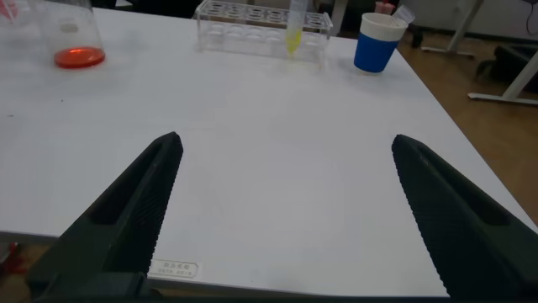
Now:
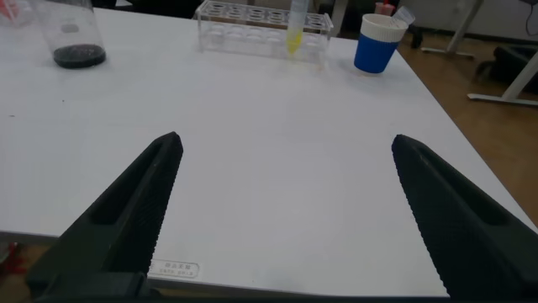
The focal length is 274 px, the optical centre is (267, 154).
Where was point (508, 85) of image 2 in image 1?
[508, 84]
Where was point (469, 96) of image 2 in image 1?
[469, 95]
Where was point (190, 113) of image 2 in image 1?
[189, 112]
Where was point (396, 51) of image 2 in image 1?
[396, 50]
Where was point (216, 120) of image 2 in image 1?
[215, 120]
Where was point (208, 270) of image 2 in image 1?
[206, 270]
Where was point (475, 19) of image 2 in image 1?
[475, 19]
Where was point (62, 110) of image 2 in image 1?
[61, 110]
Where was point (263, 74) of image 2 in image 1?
[263, 73]
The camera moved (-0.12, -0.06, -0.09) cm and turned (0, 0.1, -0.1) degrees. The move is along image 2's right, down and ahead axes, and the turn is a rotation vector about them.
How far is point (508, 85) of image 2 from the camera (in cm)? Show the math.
Match in image 1: (508, 84)
Lens distortion: small
Corrected for the turn = (508, 84) rotated by (0, -0.1, 0.1) degrees = (507, 85)
Parallax in x = 507 − 508 = -1 px, too small to triangulate
Estimated depth ≈ 232.9 cm
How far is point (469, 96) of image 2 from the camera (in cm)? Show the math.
Match in image 1: (469, 95)
Lens distortion: small
Corrected for the turn = (469, 95) rotated by (0, -0.1, 0.1) degrees = (468, 95)
Parallax in x = 468 − 469 = -1 px, too small to triangulate
Estimated depth ≈ 205.6 cm
